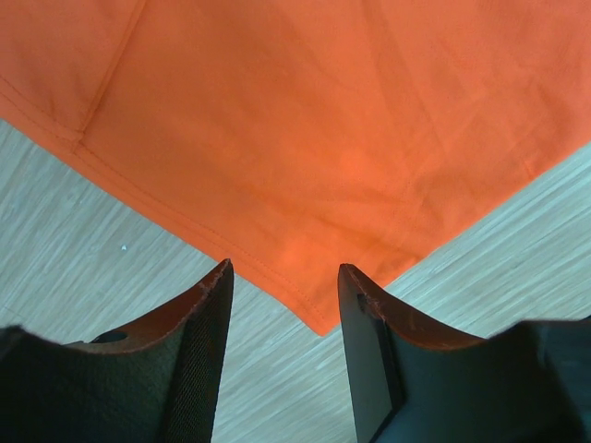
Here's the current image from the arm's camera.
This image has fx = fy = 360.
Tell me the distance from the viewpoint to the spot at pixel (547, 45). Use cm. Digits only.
17.7
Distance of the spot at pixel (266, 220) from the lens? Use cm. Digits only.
22.0
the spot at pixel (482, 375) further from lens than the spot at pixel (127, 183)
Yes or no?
no
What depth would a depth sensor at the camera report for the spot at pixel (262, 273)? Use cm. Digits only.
24.1
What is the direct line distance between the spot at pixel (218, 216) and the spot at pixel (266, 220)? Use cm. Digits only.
2.9
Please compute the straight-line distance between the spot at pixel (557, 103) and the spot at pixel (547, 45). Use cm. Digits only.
3.2
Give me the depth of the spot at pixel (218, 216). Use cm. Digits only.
21.9
